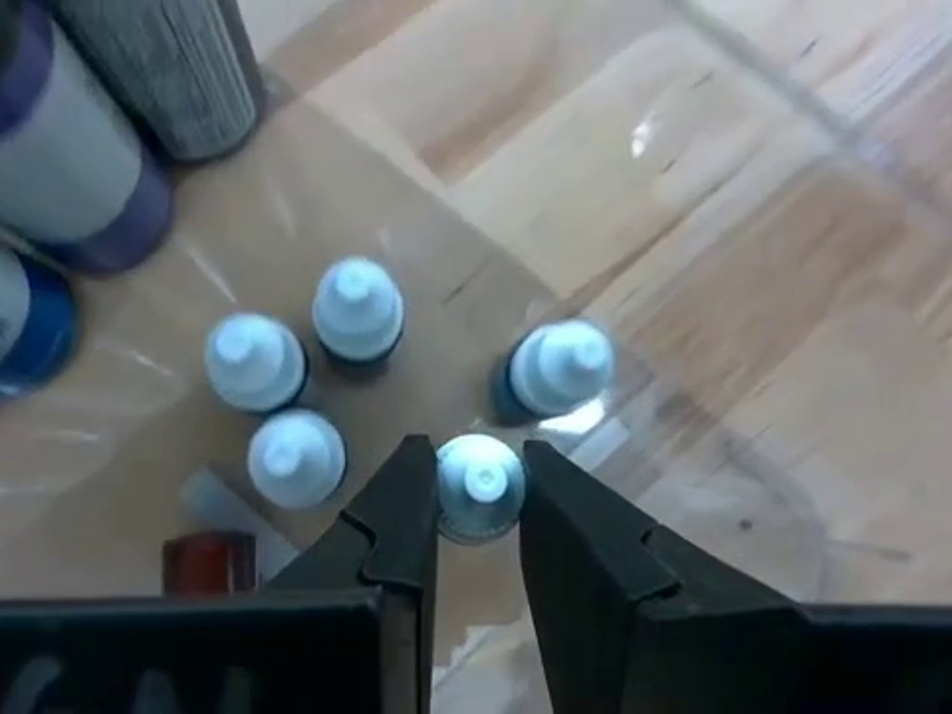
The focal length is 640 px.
**Which way should I slide the crop box to centre the small white-capped bottle at x=256, y=356, right or left?
(A) left
(B) right**
A

**Which half of the photo would a careless crop have to discard to lose the white cap at x=296, y=463, left or right?
(A) right
(B) left**
B

